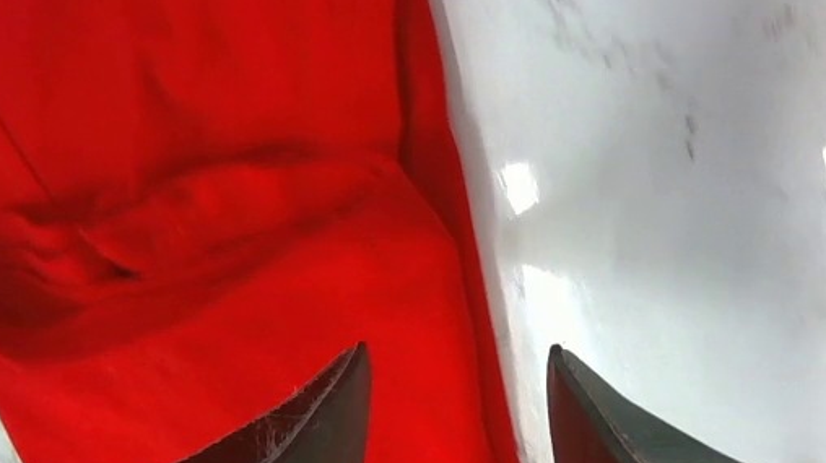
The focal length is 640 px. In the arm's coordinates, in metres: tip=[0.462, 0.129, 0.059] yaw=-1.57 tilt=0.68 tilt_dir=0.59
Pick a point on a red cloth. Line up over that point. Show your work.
Red cloth: pixel (199, 109)
Going straight down, the gripper lands at: (518, 305)
Gap right in the image ≈ -0.104 m
Gap up in the image ≈ 0.055 m
Image right, in the arm's axes = (cos(yaw), sin(yaw)) = (cos(-1.57), sin(-1.57)) = (0.001, -1.000)
Image up, in the arm's axes = (-sin(yaw), cos(yaw)) = (1.000, 0.001)
Move = gap right × image right + gap up × image up = -0.104 × (0.001, -1.000) + 0.055 × (1.000, 0.001) = (0.055, 0.104) m
New position = tip + move = (0.462, 0.129) + (0.055, 0.104) = (0.517, 0.233) m
Length of the move = √(0.055² + 0.104²) = 0.118 m
Already lined up (within 0.02 m)? 0.118 ≥ 0.02, so no
